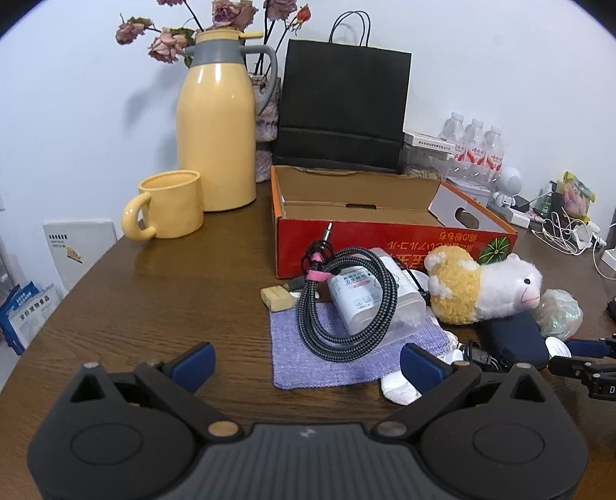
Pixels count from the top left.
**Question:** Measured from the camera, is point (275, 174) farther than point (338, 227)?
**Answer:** Yes.

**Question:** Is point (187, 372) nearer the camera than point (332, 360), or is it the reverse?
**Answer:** Point (187, 372).

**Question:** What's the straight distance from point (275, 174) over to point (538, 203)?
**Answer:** 0.822m.

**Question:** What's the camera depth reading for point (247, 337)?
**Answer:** 0.238m.

